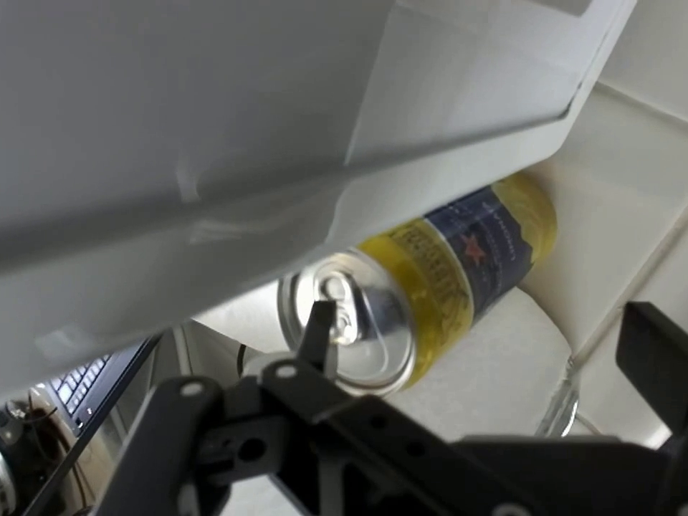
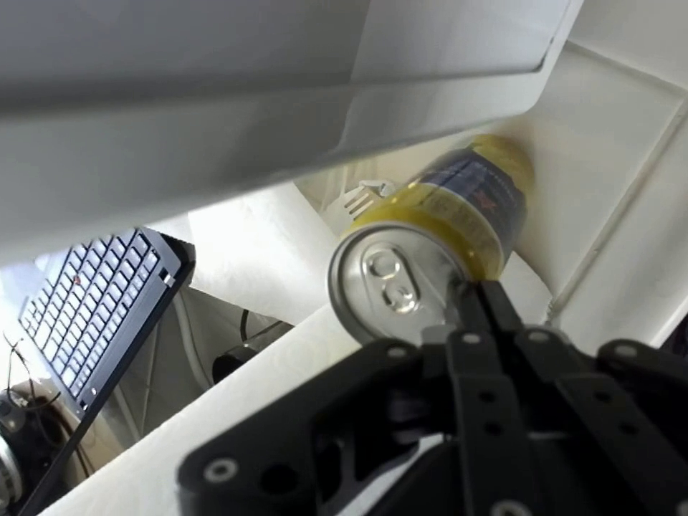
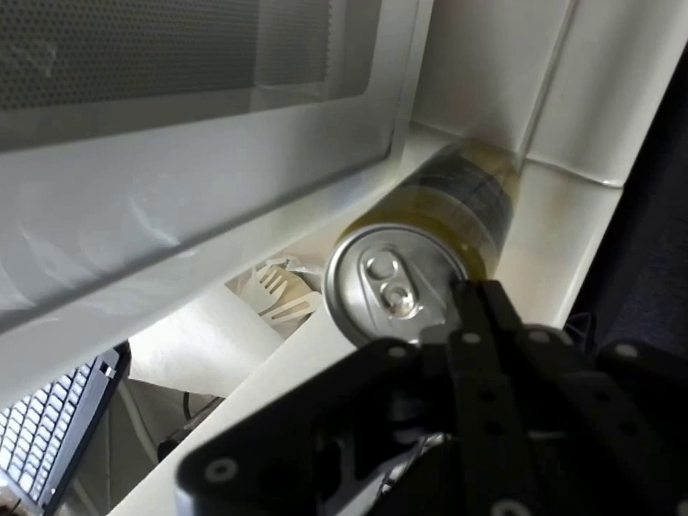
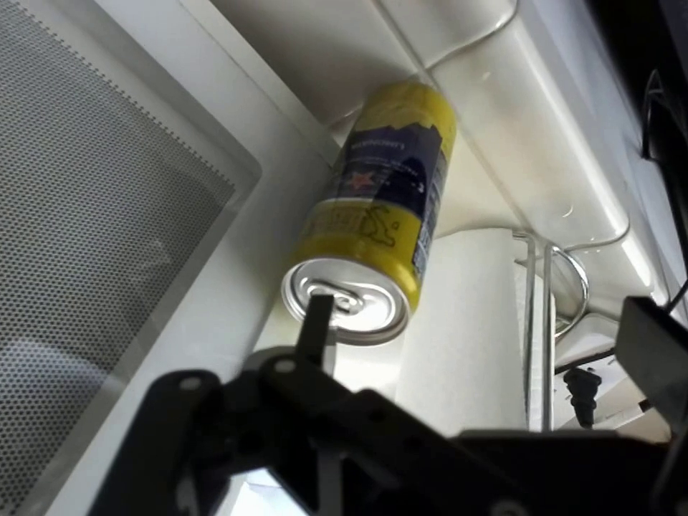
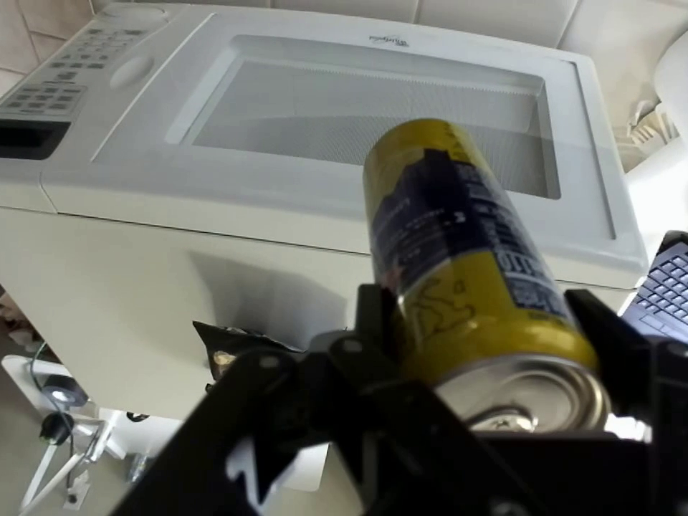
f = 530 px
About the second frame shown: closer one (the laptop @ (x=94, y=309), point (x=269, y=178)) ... Point (x=269, y=178)
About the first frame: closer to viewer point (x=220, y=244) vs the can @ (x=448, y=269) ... Point (x=220, y=244)
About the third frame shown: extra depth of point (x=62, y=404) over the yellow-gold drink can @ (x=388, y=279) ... 377 mm
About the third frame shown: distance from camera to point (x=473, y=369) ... 107 mm
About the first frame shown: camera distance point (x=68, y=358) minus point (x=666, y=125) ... -151 mm
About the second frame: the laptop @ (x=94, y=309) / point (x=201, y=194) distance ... 526 mm
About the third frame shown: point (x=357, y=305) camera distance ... 183 mm
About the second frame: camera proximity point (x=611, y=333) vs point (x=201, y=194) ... Point (x=201, y=194)
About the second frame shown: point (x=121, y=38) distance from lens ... 69 mm
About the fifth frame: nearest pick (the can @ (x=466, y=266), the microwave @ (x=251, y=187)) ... The can
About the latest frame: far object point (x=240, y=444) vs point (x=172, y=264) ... Point (x=172, y=264)
